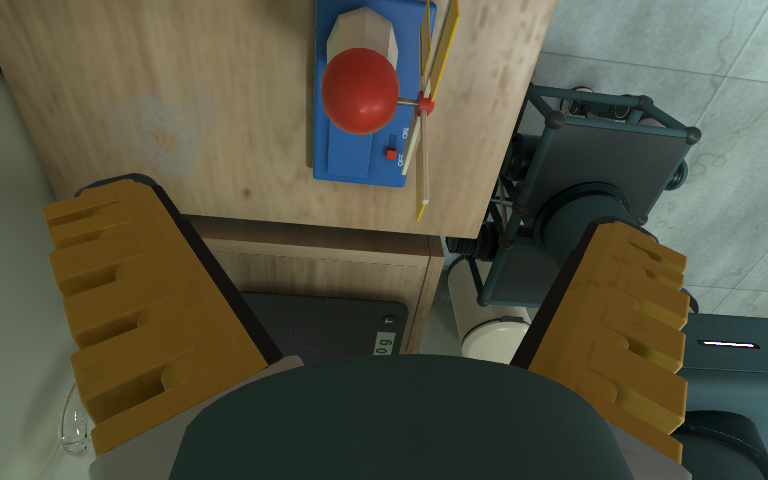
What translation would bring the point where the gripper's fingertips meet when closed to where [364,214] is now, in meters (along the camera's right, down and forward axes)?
(-0.020, -0.027, 0.324)

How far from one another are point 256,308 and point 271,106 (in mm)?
252

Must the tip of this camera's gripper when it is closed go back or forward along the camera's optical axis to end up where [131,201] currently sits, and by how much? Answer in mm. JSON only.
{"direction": "back", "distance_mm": 28}

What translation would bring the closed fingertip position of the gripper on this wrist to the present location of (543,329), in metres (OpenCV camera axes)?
(0.032, 0.018, -0.039)

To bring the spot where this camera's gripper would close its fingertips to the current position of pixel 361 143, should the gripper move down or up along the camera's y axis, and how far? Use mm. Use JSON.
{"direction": "up", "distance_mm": 86}

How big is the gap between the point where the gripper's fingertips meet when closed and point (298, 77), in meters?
0.282

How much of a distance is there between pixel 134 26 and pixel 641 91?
1.315m

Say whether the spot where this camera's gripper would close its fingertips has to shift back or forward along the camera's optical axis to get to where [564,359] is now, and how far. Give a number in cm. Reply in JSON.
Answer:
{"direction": "back", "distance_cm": 4.7}

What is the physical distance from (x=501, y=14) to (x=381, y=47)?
0.135 m

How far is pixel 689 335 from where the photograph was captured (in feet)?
1.366

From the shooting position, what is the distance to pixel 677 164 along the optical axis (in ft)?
2.560

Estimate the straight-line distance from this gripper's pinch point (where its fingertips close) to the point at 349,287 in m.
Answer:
0.398

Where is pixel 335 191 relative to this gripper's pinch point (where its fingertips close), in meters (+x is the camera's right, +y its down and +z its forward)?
(-0.049, -0.050, 0.305)

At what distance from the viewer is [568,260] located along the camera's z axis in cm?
9.8

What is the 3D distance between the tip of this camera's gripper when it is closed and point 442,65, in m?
0.107

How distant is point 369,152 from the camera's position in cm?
36.8

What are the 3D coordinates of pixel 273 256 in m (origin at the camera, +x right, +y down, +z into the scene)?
(-0.129, 0.019, 0.475)

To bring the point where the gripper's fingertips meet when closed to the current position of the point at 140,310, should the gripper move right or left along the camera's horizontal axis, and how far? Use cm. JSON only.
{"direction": "left", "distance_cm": 3.9}

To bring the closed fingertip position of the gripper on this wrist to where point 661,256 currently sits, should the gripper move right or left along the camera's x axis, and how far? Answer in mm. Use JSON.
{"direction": "right", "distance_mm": 69}

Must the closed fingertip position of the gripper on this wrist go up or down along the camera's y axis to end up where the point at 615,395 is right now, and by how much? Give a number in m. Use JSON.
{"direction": "down", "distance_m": 0.026}
